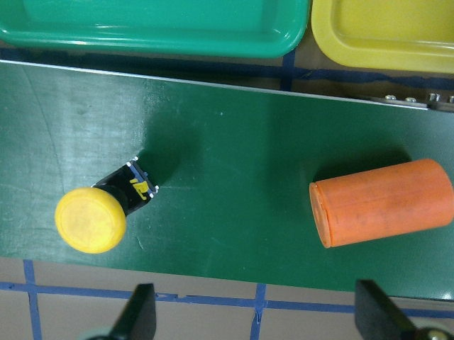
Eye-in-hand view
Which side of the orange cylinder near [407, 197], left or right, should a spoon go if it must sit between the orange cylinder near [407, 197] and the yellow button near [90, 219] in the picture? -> left
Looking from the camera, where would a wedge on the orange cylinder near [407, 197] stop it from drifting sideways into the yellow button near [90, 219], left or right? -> left
